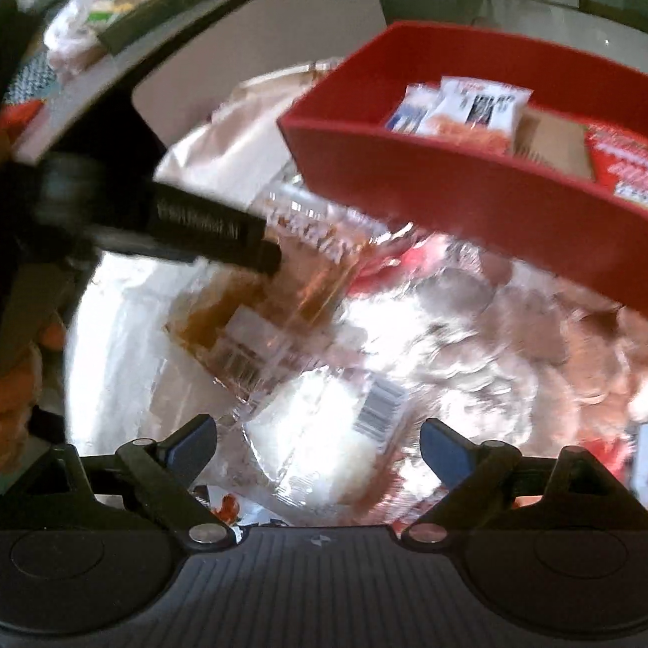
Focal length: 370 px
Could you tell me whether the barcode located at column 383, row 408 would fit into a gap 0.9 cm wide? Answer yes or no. No
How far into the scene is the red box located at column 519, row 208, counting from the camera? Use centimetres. Depth: 15.2 cm.
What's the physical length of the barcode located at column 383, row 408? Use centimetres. Around 2.9 cm long.
